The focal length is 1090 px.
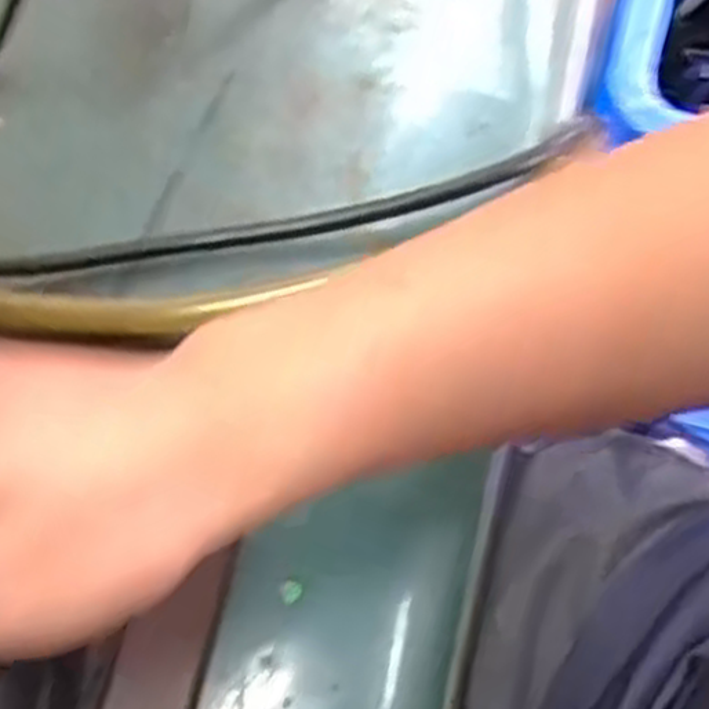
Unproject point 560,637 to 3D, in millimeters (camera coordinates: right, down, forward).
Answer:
(92, 127, 488)

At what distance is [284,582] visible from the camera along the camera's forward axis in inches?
15.58

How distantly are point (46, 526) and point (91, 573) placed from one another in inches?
0.65

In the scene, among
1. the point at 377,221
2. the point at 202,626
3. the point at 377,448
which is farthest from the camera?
the point at 377,221

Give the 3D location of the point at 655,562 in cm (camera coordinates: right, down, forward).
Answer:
(13.3, 9.3, 48.9)

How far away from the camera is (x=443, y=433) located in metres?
0.307

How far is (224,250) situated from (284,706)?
0.583 ft

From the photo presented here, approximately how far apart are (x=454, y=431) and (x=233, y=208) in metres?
0.185

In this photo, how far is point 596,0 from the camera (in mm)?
507

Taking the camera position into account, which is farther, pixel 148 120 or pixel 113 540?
pixel 148 120

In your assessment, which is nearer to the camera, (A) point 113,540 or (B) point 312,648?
(A) point 113,540

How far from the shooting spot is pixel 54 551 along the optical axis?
0.248 metres

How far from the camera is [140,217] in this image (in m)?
0.457

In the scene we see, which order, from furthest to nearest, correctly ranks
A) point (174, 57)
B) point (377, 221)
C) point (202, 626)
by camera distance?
point (174, 57) → point (377, 221) → point (202, 626)

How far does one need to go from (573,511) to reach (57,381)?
11.92 inches

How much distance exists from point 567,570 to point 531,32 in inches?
9.44

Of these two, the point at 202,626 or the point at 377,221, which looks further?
the point at 377,221

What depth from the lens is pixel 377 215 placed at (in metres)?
0.432

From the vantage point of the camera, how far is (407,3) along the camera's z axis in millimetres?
496

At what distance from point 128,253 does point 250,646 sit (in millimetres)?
161

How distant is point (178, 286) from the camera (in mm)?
431

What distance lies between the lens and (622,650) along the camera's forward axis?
0.476 m

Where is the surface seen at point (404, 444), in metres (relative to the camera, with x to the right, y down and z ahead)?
(0.014, 0.025, 0.302)
